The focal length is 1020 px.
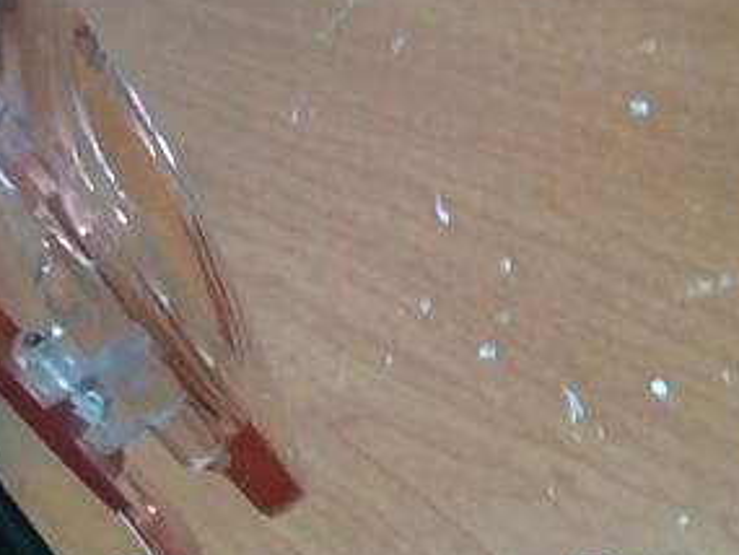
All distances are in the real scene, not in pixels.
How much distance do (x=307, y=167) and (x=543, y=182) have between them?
0.351ft

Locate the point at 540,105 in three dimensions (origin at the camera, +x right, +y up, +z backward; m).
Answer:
(0.053, 0.053, -0.313)

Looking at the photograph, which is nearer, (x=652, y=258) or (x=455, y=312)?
(x=652, y=258)

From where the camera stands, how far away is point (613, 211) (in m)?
0.288

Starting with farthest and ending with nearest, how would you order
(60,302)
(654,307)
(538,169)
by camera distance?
1. (538,169)
2. (654,307)
3. (60,302)

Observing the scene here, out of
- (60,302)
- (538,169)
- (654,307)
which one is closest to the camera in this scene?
(60,302)

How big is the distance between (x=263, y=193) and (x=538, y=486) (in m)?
0.168

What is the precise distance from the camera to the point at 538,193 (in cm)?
30.6

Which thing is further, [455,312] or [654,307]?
[455,312]

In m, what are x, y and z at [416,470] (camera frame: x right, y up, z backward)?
(0.014, -0.060, -0.317)

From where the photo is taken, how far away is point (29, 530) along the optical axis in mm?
462

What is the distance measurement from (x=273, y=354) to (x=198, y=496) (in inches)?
2.50

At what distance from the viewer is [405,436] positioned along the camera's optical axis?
0.323 meters

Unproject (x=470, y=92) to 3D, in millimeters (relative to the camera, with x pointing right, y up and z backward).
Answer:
(33, 61, -334)

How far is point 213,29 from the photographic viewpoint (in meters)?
0.441

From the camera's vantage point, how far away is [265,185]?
396 millimetres

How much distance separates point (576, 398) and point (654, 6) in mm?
115

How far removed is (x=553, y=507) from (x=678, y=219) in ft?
0.280

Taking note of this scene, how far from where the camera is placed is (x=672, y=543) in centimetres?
25.7

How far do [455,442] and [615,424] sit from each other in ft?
0.178

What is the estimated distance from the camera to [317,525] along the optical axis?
1.116 feet

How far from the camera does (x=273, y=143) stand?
1.302ft
